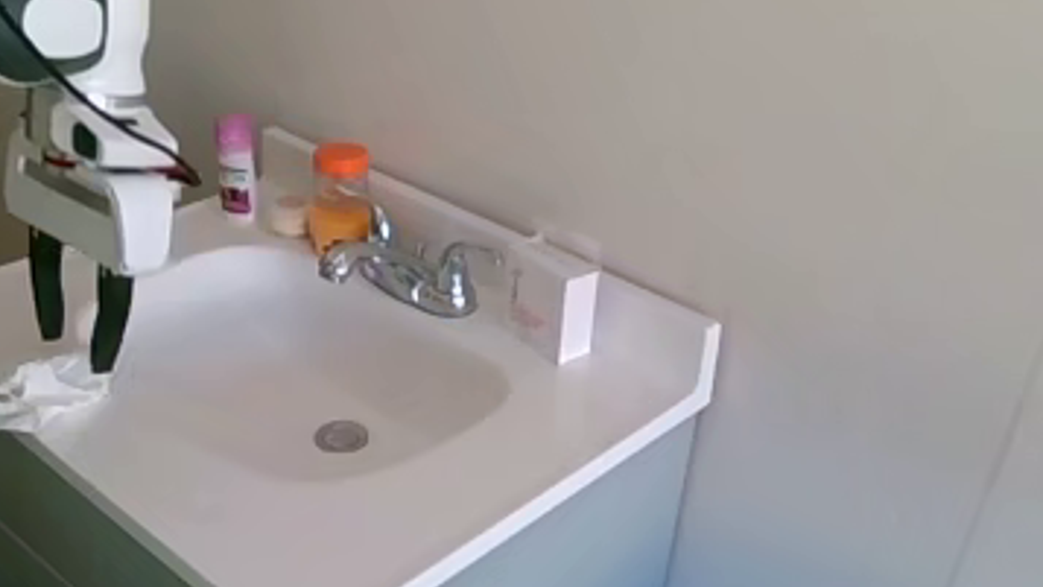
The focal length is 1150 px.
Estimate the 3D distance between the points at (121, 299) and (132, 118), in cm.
14.1
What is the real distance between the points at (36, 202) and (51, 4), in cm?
20.9
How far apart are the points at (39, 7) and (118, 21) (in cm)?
8.7
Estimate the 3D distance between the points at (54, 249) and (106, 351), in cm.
10.8
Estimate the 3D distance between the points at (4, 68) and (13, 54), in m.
0.014
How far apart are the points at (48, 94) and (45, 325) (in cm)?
21.2
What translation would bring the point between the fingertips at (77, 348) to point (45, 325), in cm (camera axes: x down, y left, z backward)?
-2.1, 3.3, -1.5
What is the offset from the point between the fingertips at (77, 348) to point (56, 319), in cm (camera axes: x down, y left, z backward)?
-2.7, 2.5, -2.1
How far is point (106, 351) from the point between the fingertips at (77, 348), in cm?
5.1
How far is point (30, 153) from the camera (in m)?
0.932
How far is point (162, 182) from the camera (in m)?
0.865
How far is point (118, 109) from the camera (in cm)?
86.8
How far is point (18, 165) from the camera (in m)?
0.949
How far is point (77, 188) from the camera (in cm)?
89.5
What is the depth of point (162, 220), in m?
0.868
